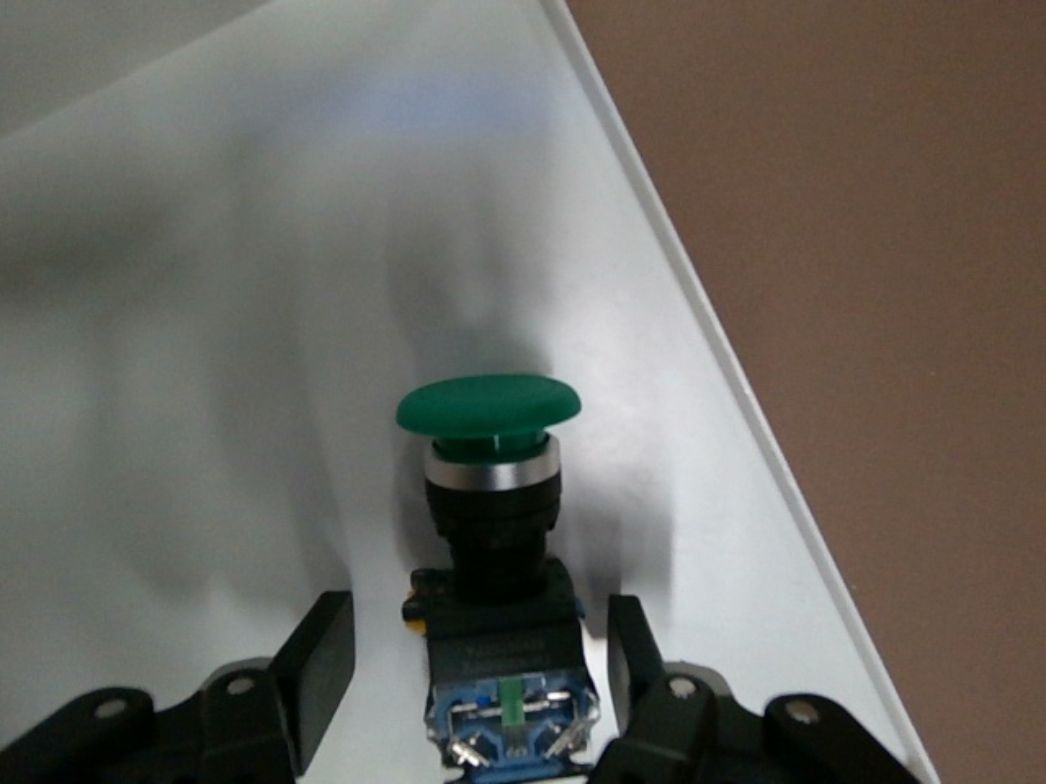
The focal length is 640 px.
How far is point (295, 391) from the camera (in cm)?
14.9
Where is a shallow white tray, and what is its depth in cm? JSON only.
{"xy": [344, 204], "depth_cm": 14.5}
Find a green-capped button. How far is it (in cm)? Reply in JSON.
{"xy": [481, 417], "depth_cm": 12.6}
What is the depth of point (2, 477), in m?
0.145
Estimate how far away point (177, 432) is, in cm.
14.8
